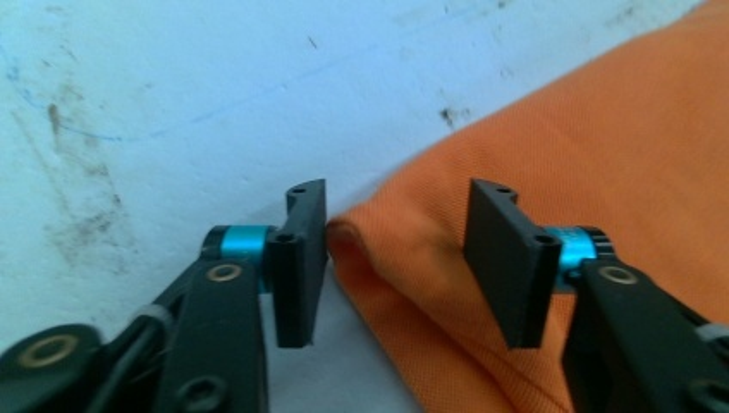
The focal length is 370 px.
- depth at the spot at pixel 413,236: 9.8 centimeters
- the spot at pixel 325,61 observed depth: 13.9 centimeters
- lens-to-spot at pixel 514,353 distance: 8.9 centimeters
- the spot at pixel 47,312 distance to camera: 9.1 centimeters
- the spot at pixel 320,369 camera distance: 9.8 centimeters
